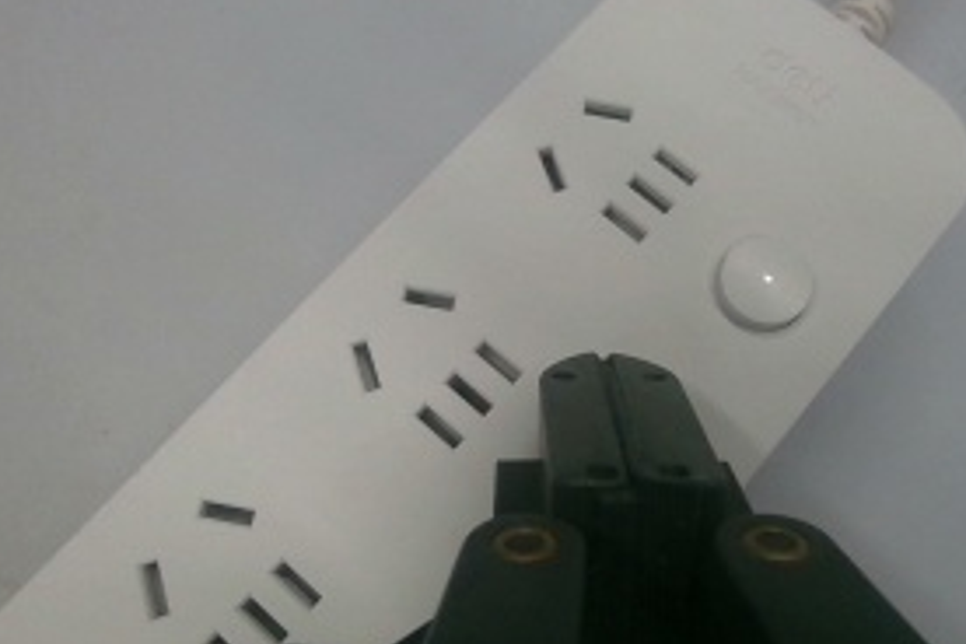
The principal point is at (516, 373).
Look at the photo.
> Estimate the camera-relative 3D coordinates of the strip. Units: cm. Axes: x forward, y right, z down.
11.0, -2.3, 0.8
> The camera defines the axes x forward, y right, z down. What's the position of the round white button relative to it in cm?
11.4, 3.7, -1.3
